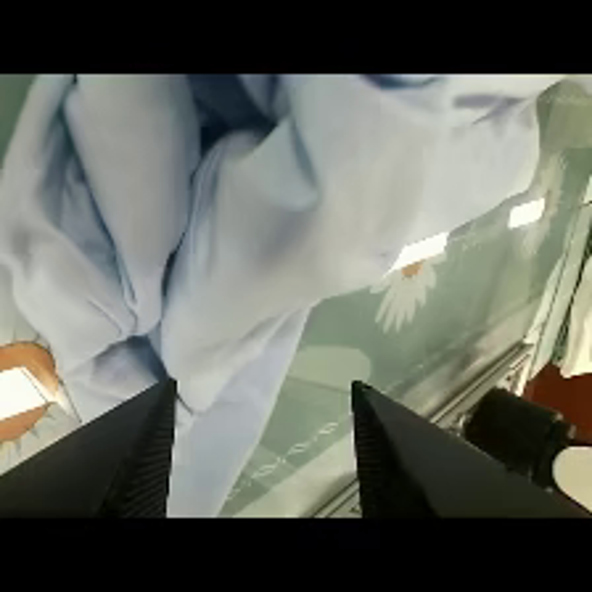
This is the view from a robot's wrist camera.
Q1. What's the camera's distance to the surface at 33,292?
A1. 21.5 centimetres, roughly.

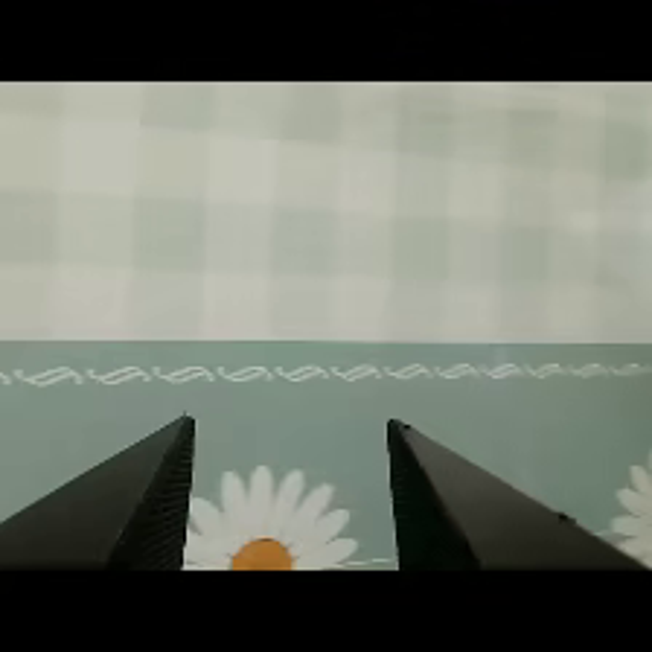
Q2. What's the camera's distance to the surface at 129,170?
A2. 37.4 centimetres, roughly.

